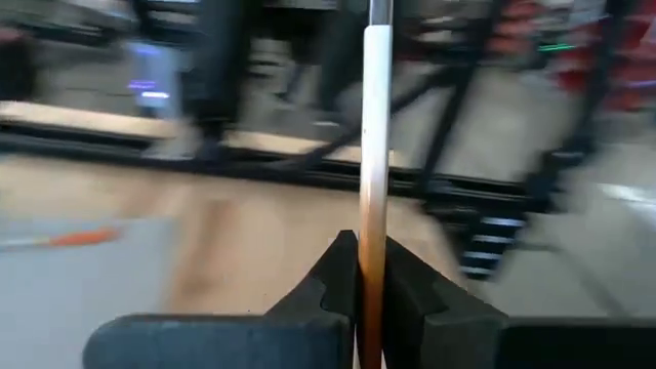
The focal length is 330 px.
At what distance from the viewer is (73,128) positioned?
53.5cm

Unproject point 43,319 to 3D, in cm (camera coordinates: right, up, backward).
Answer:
(-26.0, -11.9, -29.8)

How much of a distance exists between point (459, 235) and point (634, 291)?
1888 mm

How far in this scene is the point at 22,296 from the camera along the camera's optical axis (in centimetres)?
31.2

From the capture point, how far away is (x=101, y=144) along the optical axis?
518 mm

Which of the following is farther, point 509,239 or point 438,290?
point 509,239

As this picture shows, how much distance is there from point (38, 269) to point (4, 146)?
266 millimetres

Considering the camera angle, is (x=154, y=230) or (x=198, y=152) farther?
(x=198, y=152)

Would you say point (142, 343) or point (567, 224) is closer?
point (142, 343)

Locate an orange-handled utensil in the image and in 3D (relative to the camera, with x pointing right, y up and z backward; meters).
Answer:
(374,185), at (0.011, 0.001, -0.082)

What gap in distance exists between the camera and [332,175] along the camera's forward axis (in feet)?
1.83

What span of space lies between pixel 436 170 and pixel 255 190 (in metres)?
0.31

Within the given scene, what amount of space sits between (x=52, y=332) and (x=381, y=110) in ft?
1.18

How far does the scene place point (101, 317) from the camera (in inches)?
12.10

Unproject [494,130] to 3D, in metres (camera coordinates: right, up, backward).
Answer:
(1.491, 0.517, -3.005)

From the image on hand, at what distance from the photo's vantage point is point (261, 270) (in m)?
0.39

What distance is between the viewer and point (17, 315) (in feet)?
0.97

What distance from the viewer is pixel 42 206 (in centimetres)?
41.5
